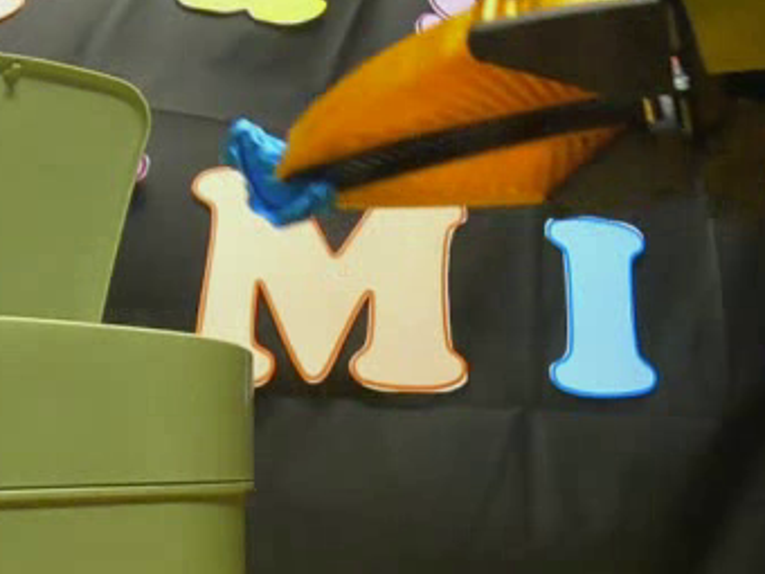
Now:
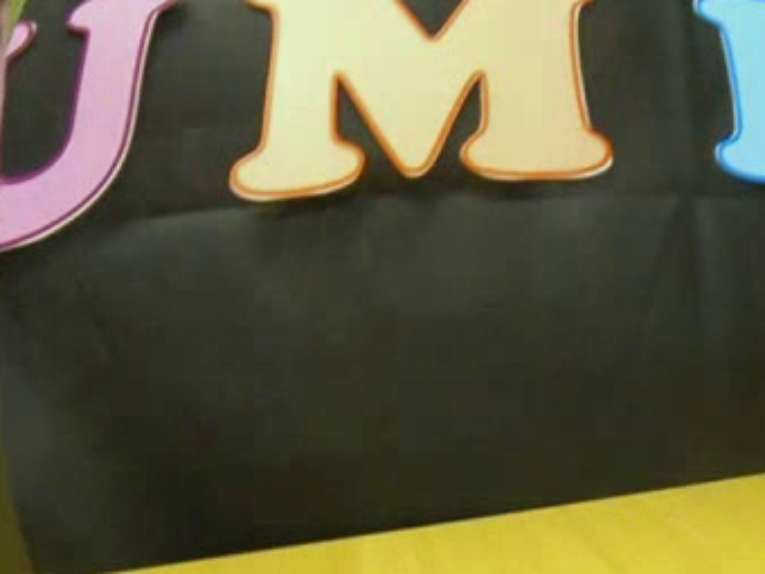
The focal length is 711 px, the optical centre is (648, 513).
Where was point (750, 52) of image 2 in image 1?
[586, 274]
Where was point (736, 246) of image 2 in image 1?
[564, 453]
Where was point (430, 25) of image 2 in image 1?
[334, 241]
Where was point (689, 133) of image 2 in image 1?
[531, 350]
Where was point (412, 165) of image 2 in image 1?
[312, 373]
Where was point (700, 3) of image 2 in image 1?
[550, 226]
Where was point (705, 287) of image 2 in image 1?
[537, 484]
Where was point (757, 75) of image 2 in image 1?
[589, 296]
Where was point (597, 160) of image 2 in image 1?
[455, 377]
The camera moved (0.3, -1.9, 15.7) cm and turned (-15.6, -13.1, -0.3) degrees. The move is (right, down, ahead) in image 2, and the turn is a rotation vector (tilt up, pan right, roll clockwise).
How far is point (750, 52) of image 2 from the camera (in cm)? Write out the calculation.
Same point in image 1: (586, 274)
Lens distortion: too large to triangulate
Depth by eye ≈ 61.1 cm
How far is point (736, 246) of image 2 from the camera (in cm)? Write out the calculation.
Same point in image 1: (564, 453)
Lens distortion: too large to triangulate
Depth by eye ≈ 66.5 cm
